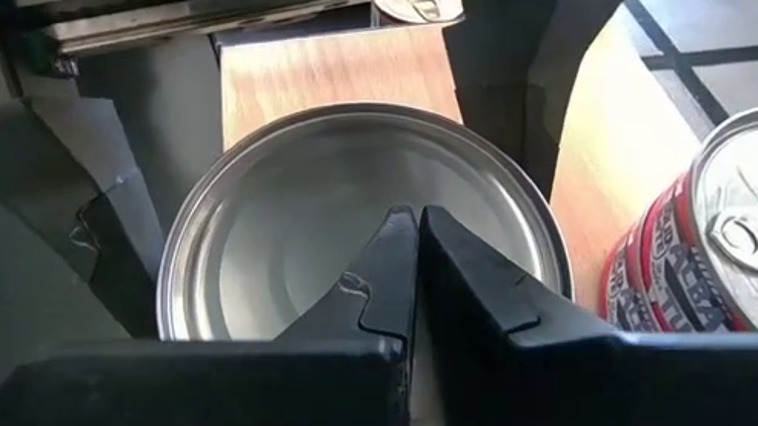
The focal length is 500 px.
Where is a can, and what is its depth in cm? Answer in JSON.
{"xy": [285, 208], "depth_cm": 11.9}
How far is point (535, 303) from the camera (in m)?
0.07
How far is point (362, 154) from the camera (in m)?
0.12
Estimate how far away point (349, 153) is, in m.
0.12
